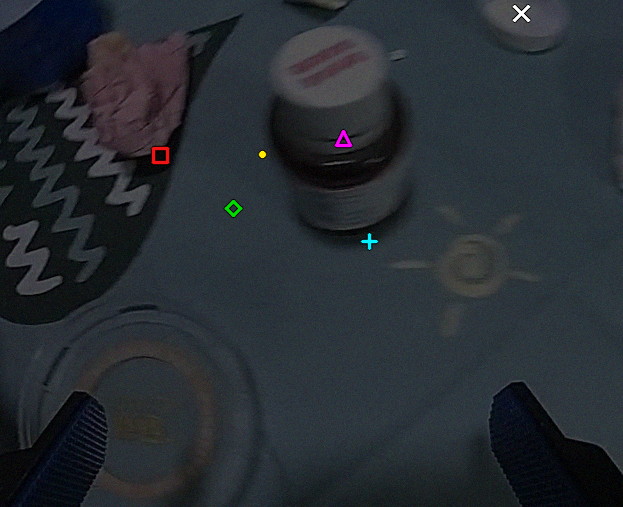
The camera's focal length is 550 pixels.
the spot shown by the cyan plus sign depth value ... 20 cm.
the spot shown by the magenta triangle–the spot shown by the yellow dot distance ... 7 cm.
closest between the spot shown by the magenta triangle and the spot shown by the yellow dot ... The spot shown by the magenta triangle.
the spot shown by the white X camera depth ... 22 cm.
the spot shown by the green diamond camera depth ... 21 cm.
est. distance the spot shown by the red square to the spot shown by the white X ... 17 cm.
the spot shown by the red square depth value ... 22 cm.
